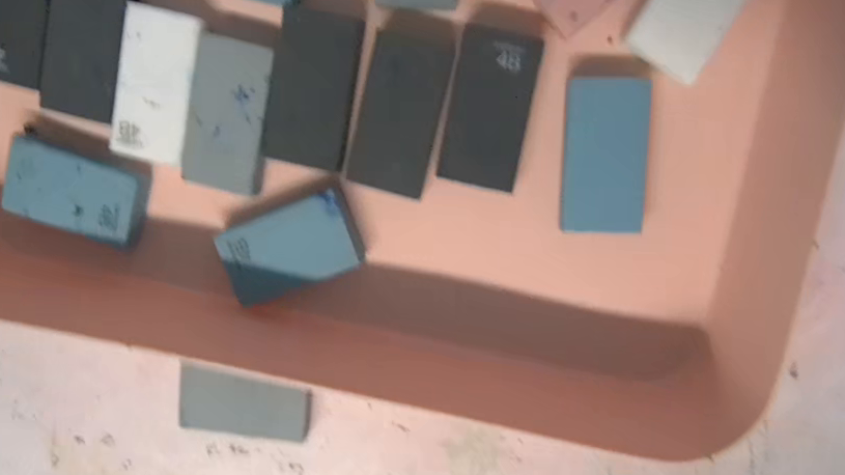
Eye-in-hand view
(1) what depth is the pale eraser seen at <162, 35> at
[millimeters] Roughly is fine. Format: JSON
Solution: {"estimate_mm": 224}
(2) How much distance separates the camera from the black eraser seen at <500, 57> (millimeters)? Roughly is fine. Format: JSON
Solution: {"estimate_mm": 214}
(3) Width across the black eraser seen at <500, 57>, please. [millimeters] Roughly is fine. Format: JSON
Solution: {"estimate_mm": 25}
